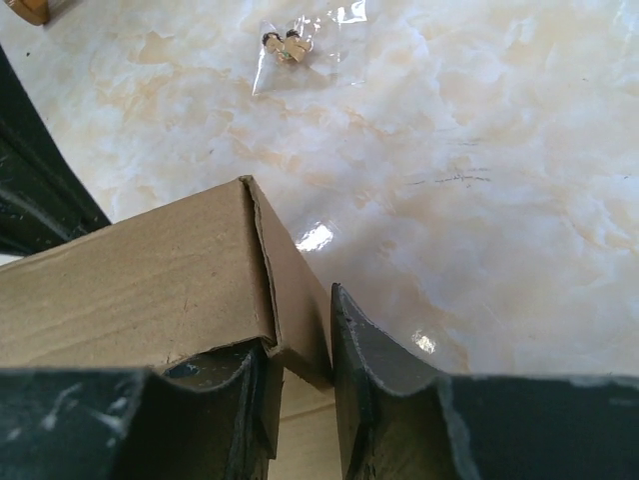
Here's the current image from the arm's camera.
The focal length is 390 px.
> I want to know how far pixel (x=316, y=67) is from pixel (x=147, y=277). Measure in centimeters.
Around 17.8 centimeters, point to point.
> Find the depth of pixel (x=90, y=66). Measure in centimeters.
Its depth is about 31.8 centimeters.
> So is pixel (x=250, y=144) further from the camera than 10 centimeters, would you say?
Yep
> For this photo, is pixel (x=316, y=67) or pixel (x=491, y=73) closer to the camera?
Should be pixel (x=491, y=73).
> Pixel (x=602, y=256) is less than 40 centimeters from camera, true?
Yep
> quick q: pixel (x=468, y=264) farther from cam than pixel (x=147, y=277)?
Yep
